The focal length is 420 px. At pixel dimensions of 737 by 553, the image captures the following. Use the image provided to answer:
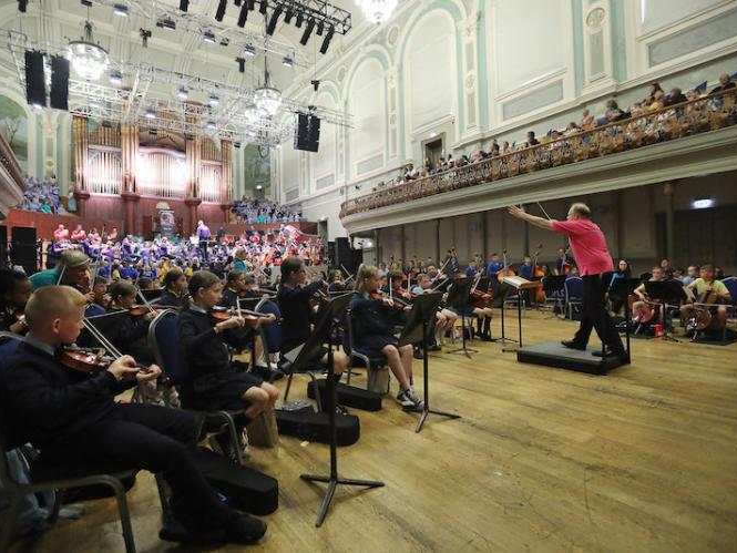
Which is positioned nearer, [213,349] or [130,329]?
[213,349]

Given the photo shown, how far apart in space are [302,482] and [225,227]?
21266 millimetres

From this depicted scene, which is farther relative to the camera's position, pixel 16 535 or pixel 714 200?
pixel 714 200

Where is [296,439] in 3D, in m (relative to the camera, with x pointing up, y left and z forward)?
(-1.18, 0.53, 3.05)

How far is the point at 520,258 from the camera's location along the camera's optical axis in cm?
1336

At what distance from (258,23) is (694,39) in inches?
717

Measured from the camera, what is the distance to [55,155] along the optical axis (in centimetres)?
2052

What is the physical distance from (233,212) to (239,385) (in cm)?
2313

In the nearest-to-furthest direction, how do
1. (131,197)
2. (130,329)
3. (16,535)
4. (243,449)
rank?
(16,535) < (243,449) < (130,329) < (131,197)

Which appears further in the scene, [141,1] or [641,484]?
[141,1]

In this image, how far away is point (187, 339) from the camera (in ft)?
7.77

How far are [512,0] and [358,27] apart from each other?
8.40m

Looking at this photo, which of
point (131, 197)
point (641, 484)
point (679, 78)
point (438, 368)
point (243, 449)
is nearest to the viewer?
point (641, 484)

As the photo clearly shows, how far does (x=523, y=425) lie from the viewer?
3.18 metres

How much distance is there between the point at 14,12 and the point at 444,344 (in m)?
22.8

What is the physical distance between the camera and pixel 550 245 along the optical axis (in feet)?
42.3

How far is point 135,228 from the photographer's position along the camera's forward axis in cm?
2192

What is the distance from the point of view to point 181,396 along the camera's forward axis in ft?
8.16

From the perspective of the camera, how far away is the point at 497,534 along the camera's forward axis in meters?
1.90

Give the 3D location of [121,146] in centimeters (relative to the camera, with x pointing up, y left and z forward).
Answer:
(680, 1297, 2178)

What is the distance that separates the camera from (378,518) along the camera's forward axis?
205cm

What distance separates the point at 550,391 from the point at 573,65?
10.7 m

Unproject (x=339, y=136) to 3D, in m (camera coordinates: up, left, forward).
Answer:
(7.00, 1.46, 21.06)
